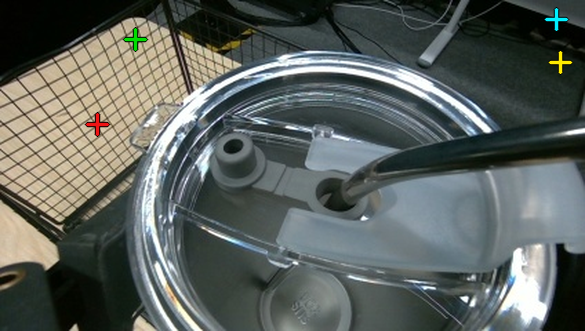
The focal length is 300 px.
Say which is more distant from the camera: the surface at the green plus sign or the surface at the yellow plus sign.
the surface at the yellow plus sign
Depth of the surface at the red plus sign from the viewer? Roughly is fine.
The camera is 38 cm from the surface at the red plus sign.
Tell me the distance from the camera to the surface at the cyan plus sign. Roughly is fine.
Its depth is about 167 cm.
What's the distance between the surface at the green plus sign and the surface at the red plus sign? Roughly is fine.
I'd say 19 cm.
